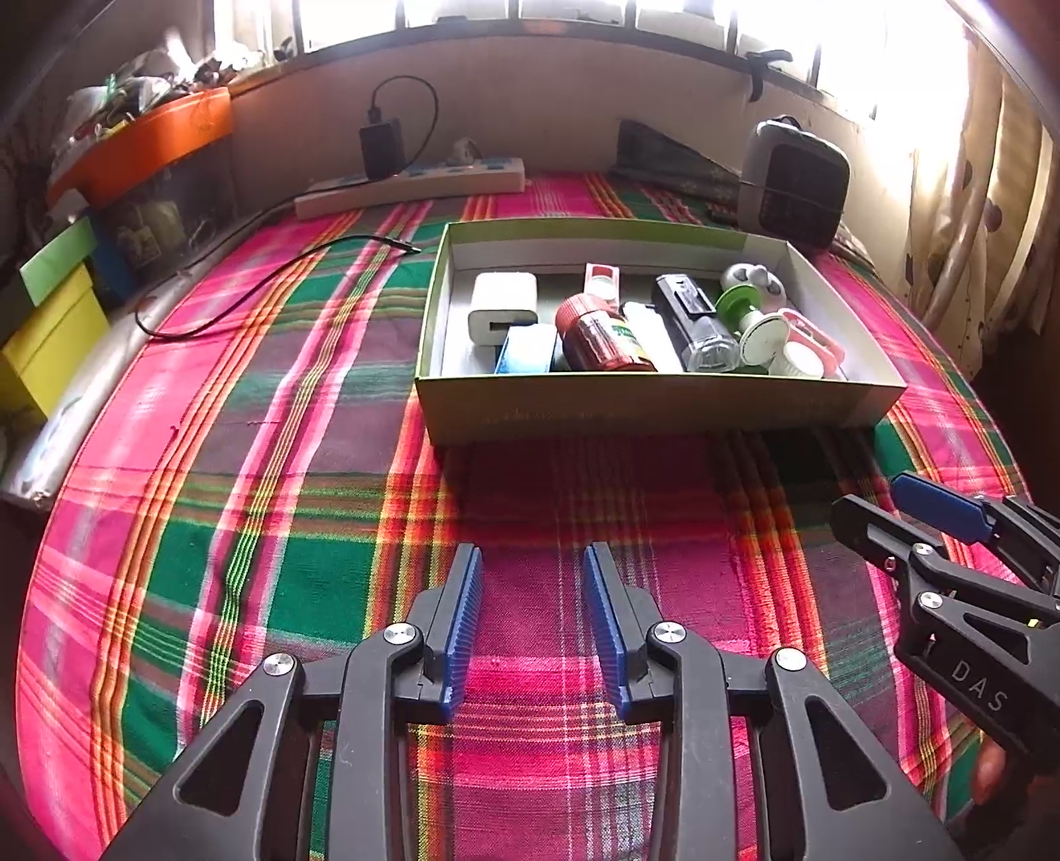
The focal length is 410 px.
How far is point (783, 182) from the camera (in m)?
0.264
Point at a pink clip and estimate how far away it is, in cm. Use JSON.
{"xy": [829, 351], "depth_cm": 18.8}
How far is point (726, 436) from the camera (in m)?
0.164
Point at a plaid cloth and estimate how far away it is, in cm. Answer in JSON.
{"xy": [259, 495], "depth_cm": 14.3}
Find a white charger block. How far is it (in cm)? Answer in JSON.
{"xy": [502, 297], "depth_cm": 18.6}
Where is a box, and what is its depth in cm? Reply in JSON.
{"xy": [469, 402], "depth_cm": 14.0}
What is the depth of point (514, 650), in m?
0.113
